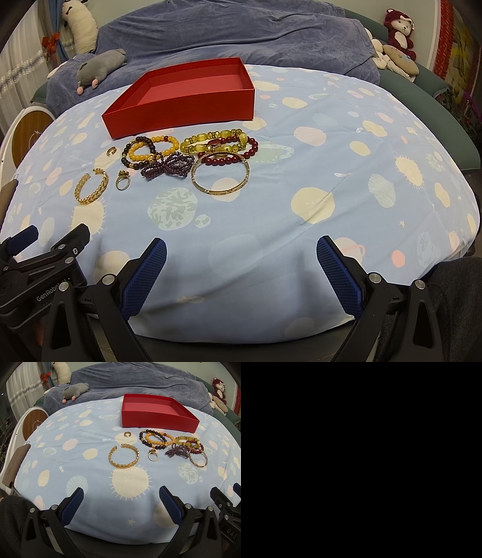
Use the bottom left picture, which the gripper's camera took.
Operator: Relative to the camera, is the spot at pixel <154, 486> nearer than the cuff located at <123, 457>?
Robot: Yes
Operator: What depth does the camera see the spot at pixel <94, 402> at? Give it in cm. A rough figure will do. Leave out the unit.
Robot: 44
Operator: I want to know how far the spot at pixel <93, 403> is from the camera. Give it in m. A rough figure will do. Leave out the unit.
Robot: 0.43
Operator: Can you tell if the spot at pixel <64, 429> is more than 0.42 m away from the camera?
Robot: No
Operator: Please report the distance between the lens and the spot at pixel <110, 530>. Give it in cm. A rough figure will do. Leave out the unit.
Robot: 10
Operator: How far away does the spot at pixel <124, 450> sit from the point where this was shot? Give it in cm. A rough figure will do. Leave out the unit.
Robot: 19
